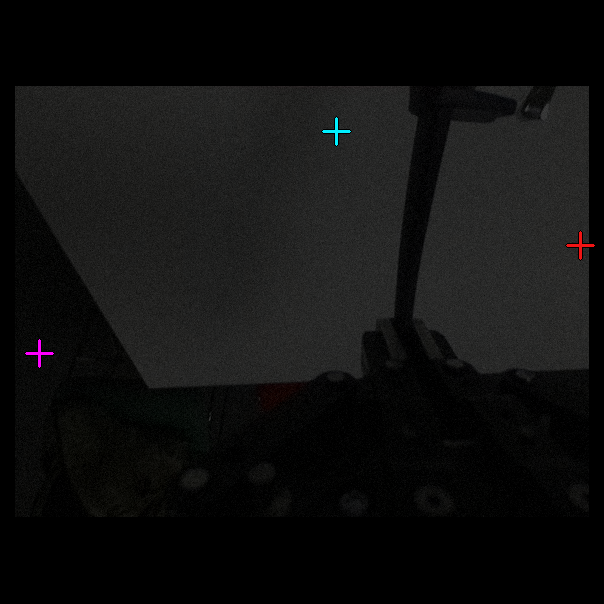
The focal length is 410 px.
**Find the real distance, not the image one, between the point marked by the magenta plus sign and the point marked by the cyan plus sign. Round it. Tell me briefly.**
About 1.70 metres apart.

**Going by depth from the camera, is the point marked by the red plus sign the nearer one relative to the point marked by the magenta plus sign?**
Yep

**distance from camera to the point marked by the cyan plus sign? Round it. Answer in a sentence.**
It's 0.36 metres away.

